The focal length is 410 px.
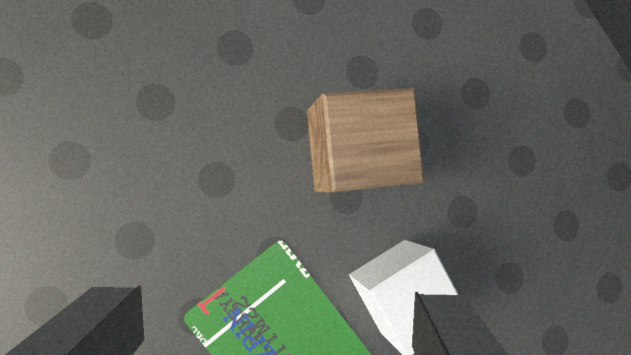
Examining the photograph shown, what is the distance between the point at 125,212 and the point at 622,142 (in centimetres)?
25.2

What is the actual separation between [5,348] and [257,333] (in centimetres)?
9.9

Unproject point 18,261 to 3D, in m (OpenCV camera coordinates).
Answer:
(-0.119, 0.034, 0.163)

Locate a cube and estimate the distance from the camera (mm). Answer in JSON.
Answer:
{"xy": [397, 288], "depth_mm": 160}

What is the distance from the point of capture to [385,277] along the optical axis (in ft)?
0.53

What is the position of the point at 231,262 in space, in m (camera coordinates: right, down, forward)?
(-0.037, 0.038, 0.179)

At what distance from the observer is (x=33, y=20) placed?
0.546 feet

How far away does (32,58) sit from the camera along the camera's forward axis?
0.17 m

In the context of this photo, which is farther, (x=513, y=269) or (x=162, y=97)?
(x=513, y=269)

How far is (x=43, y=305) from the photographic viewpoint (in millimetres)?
164

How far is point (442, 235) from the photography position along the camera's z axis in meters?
0.20

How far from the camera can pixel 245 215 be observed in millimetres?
180

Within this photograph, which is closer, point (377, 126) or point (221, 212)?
point (377, 126)

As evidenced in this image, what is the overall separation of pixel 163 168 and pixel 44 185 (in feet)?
0.15

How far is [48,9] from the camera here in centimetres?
16.7

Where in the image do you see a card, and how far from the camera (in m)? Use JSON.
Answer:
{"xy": [272, 313], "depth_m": 0.181}

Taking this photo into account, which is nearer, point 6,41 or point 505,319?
point 6,41

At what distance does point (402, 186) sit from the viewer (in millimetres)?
195
